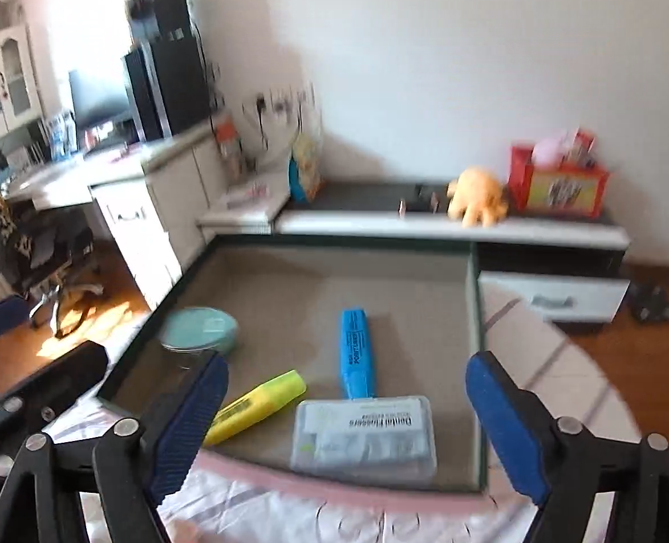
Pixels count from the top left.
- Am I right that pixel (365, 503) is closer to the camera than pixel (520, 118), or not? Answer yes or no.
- yes
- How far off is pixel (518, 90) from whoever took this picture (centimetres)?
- 99.2 centimetres
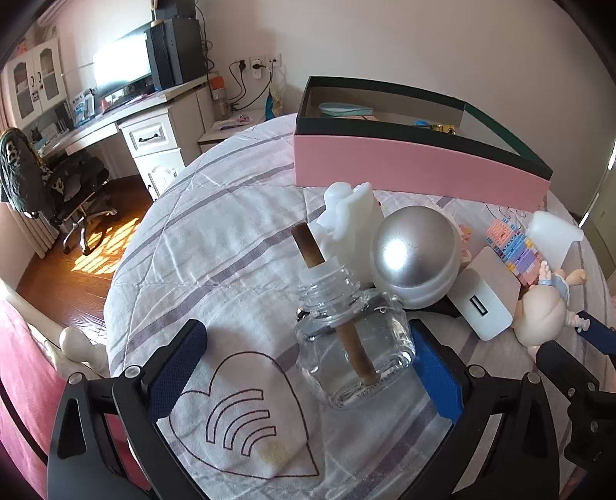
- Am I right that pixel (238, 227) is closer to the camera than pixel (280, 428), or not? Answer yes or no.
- no
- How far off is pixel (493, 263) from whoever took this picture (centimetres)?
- 10.4 centimetres
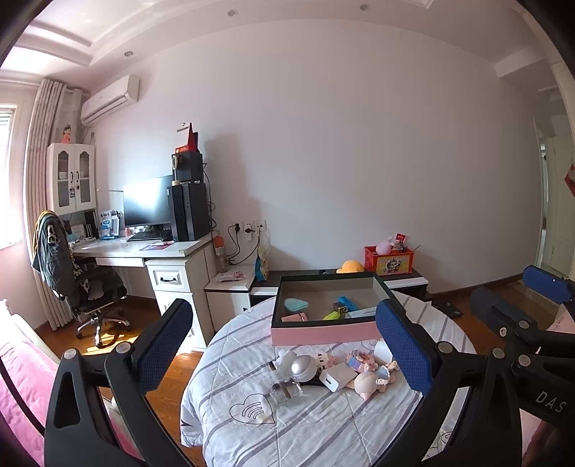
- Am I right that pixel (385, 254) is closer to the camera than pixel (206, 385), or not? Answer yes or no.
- no
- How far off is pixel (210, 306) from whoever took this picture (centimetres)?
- 136.8 centimetres
